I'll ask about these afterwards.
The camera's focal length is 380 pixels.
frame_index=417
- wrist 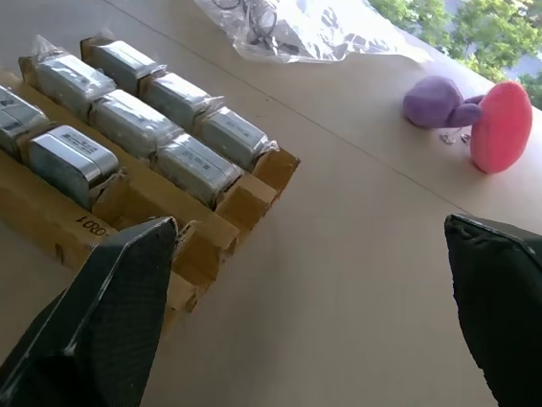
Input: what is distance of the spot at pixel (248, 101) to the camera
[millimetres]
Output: around 400mm
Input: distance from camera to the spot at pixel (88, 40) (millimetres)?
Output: around 272mm
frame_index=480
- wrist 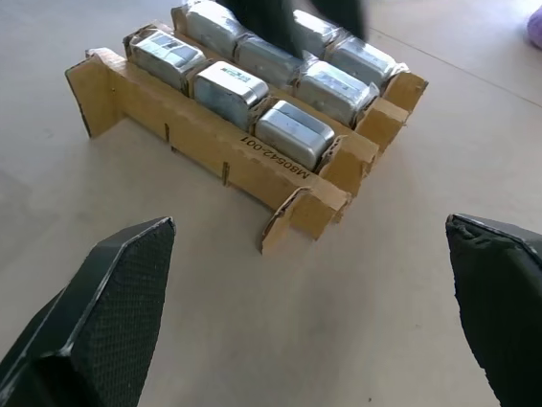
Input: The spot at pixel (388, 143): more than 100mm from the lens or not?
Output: yes
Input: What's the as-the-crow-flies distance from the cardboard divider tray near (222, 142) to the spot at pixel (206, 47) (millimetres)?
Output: around 90mm
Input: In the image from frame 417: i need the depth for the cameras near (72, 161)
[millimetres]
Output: around 198mm
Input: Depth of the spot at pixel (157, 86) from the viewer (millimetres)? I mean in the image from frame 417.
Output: around 274mm
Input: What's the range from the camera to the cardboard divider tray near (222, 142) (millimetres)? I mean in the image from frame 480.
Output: around 225mm
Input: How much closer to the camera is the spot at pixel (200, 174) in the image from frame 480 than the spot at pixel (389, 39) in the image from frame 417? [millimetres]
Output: 285mm
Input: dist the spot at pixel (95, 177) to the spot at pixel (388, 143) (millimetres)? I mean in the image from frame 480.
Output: around 200mm
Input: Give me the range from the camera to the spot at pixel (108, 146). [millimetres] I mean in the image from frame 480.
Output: around 269mm
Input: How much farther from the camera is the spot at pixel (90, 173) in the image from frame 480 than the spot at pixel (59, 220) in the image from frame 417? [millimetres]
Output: 61mm
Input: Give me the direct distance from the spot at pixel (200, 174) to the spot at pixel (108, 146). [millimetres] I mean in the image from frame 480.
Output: around 70mm
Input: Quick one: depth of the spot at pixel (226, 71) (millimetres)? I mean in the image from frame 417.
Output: around 420mm
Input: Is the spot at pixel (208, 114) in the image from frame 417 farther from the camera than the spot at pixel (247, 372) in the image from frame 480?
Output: yes
